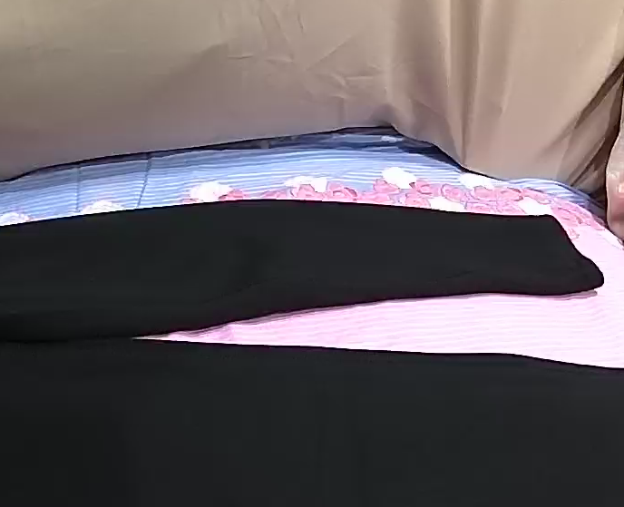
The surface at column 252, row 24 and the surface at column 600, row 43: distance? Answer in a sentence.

They're about 37.5 cm apart.

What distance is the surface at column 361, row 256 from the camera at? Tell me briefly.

Maybe 41.3 cm.

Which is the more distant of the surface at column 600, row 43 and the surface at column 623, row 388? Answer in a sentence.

The surface at column 600, row 43 is further.

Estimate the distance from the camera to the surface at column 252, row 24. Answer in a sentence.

The depth is 46.5 cm.

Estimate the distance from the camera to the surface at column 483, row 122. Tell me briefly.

Roughly 57.8 cm from the viewpoint.

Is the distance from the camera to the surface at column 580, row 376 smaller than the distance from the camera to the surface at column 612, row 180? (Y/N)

Y.

